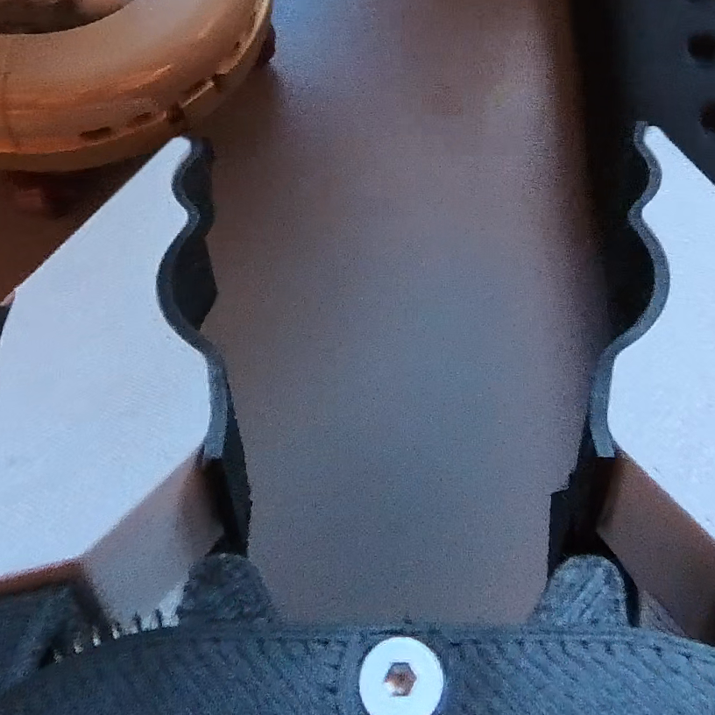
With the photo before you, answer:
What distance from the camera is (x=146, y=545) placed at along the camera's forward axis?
7.4 cm

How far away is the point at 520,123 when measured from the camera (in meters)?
0.178

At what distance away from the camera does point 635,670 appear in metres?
0.056

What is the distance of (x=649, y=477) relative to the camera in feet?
0.230

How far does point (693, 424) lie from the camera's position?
2.90 inches

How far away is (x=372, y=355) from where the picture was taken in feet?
0.545

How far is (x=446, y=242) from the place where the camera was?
0.562ft

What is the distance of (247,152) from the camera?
17.1cm

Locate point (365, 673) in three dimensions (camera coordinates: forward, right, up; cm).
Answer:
(5.8, 0.1, -2.2)

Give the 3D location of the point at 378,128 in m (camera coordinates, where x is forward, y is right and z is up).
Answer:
(0.175, 0.006, 0.060)

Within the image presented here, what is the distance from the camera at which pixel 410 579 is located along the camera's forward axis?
0.160 metres
